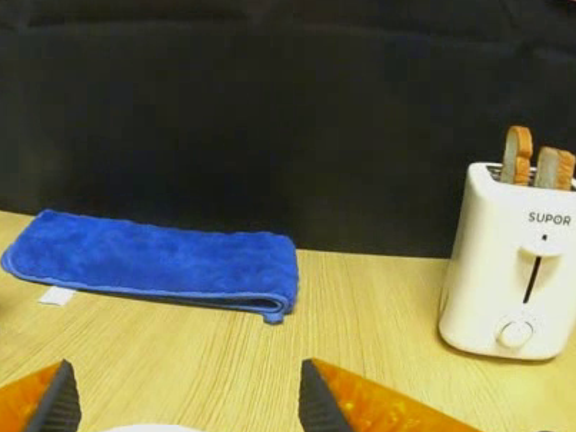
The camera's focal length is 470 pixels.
camera depth of the folded blue towel at (152, 262): 0.50m.
the wooden table at (379, 334) depth: 0.43m.
the wooden table at (379, 334) / the folded blue towel at (152, 262) distance: 0.26m.
direct distance the spot at (299, 235)–the spot at (226, 106): 0.21m.
the spot at (299, 235)/the spot at (332, 100) farther from lens: The spot at (299, 235).
the spot at (363, 253) distance to camera: 0.61m.
the white toaster at (523, 262) depth: 0.33m.
